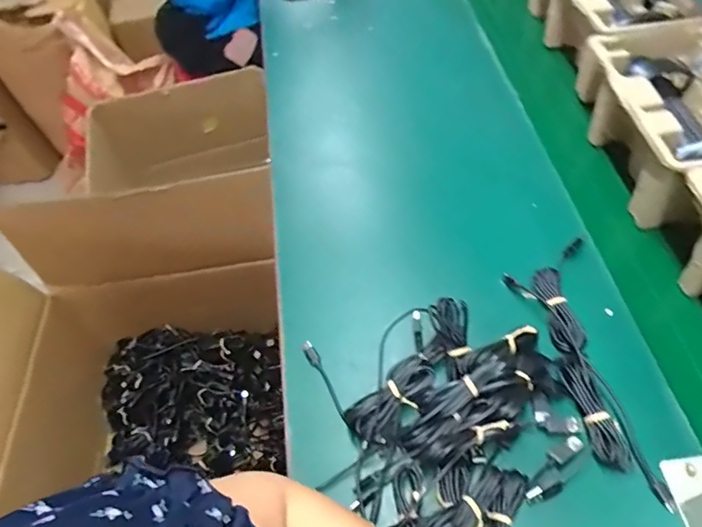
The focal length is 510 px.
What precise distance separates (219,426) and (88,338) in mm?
281

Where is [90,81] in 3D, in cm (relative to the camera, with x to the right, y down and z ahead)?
(-64.7, -45.0, 128.6)

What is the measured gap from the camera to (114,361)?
944 millimetres

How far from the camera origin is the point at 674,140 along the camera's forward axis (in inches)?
20.18

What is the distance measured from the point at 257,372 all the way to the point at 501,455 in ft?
1.899

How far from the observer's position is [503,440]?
0.441 m

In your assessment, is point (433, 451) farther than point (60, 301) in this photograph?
No

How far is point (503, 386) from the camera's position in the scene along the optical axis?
1.449ft

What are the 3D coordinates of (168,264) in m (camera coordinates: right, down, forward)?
(-0.314, 0.001, 0.887)

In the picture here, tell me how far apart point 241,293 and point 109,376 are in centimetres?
29.0

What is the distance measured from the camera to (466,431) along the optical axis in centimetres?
41.7

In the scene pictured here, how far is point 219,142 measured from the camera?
116.9 cm

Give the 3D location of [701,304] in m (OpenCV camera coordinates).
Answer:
(0.360, 0.042, 0.525)

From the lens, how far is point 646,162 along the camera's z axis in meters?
0.547

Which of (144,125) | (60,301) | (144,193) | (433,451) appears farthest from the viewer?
(144,125)

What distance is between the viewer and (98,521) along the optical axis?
234mm

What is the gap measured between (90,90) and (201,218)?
0.761 metres

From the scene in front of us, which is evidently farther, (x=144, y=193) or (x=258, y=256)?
(x=258, y=256)

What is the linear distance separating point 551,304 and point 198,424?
2.243ft

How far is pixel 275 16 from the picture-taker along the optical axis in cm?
87.9

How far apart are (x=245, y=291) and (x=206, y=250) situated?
0.344 feet

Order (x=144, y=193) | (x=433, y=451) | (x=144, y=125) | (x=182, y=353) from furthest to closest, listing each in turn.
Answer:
(x=144, y=125), (x=182, y=353), (x=144, y=193), (x=433, y=451)

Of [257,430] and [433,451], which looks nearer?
[433,451]
